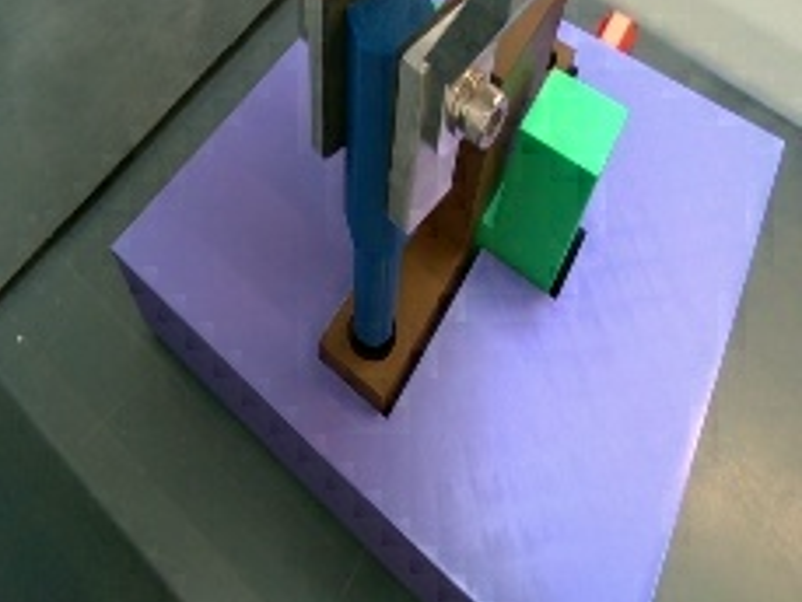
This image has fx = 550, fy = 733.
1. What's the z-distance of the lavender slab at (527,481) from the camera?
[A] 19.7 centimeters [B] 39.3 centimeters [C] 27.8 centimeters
A
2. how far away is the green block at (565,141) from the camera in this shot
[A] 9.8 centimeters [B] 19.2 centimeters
B
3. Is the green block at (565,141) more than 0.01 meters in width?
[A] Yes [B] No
A
